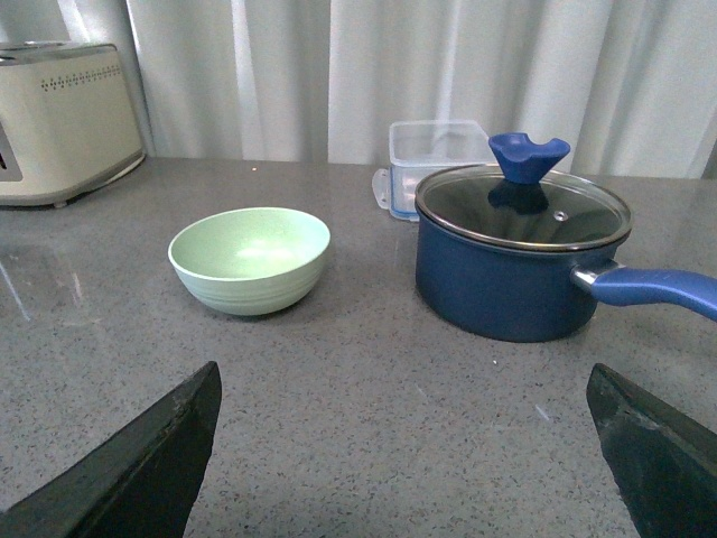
Operator: For this image, is the green bowl near (250, 259) less than 7 inches away from the camera?
[a] No [b] Yes
Robot: [a]
Operator: distance camera the point at (119, 475)
[a] 1.5 inches [b] 2.6 inches
Robot: [b]
Operator: So how far away from us is the dark blue lidded pot near (515, 252) in this picture?
[a] 11.9 inches [b] 6.4 inches [c] 22.1 inches
Robot: [a]
Operator: How far back from the lens is the point at (667, 434)?
[a] 1.6 inches [b] 3.0 inches [c] 0.8 inches [d] 0.4 inches
Robot: [b]
Operator: Need depth of the point at (462, 450) from the camera.
[a] 4.9 inches [b] 10.4 inches [c] 2.3 inches
Robot: [b]
Operator: For this image, determine the depth of the point at (199, 232).
[a] 15.9 inches [b] 10.2 inches
Robot: [a]
Operator: Please tell me the depth of the point at (303, 34) as seen from the camera.
[a] 26.1 inches [b] 17.1 inches
Robot: [a]
